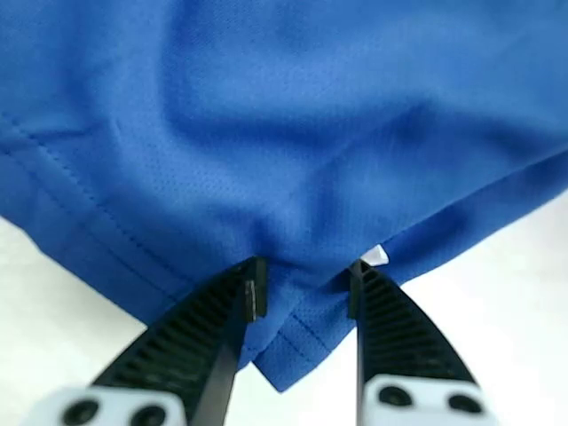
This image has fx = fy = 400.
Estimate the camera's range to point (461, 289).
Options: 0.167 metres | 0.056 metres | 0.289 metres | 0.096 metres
0.167 metres

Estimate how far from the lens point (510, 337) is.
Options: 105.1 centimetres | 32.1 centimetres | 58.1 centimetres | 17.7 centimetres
17.7 centimetres

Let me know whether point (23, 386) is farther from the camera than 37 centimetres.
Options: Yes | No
No

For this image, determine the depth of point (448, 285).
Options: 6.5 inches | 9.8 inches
6.5 inches

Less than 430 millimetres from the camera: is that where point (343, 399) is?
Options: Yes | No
Yes

